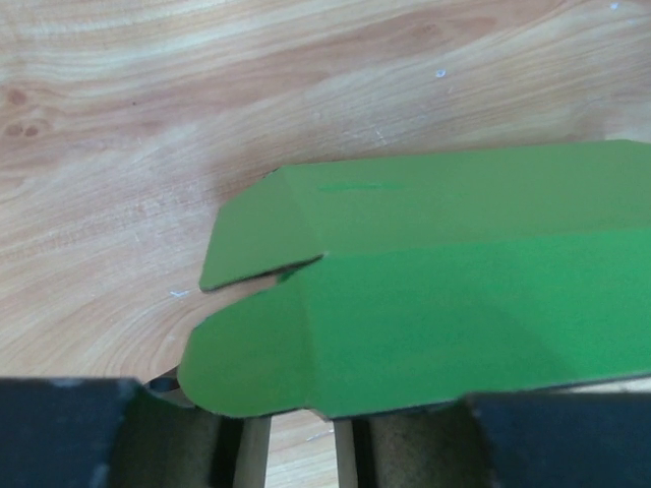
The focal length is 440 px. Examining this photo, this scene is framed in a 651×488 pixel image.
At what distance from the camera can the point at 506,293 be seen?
6.5 centimetres

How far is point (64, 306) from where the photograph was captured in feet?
0.52

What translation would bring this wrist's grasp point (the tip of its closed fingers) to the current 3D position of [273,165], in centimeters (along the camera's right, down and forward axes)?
(-1.1, -4.7, 1.0)

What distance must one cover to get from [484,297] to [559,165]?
0.08m

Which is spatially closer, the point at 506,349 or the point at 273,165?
the point at 506,349

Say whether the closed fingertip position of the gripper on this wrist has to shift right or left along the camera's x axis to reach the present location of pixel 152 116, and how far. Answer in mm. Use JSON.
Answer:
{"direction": "left", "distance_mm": 52}

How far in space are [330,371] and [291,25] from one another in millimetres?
128

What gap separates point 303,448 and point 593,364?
0.15m

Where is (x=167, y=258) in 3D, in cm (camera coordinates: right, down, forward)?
(-5.9, 0.5, 16.1)

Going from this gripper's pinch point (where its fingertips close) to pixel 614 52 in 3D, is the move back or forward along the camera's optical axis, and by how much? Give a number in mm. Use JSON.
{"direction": "forward", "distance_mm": 20}

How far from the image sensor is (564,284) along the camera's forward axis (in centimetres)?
6.7

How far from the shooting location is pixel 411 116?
0.16 meters

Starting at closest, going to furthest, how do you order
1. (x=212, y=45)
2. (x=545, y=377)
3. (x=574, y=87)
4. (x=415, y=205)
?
1. (x=545, y=377)
2. (x=415, y=205)
3. (x=212, y=45)
4. (x=574, y=87)

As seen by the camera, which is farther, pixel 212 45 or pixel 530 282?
pixel 212 45

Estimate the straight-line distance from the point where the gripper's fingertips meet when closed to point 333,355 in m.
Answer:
0.09

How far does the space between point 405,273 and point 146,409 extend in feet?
0.14

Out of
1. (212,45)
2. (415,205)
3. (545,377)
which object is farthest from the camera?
(212,45)

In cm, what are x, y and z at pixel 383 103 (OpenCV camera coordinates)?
(2.1, -5.1, 16.0)

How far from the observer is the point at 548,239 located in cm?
7.1

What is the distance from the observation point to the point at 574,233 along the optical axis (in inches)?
2.87

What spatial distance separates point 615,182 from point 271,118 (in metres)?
0.10

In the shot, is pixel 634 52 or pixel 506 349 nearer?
pixel 506 349

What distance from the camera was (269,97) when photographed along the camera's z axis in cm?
15.3

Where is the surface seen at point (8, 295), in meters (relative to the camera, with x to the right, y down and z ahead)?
(-0.116, 0.019, 0.155)

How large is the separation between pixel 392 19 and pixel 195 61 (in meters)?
0.07

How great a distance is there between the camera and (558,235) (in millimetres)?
72

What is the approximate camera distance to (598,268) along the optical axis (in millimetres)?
69
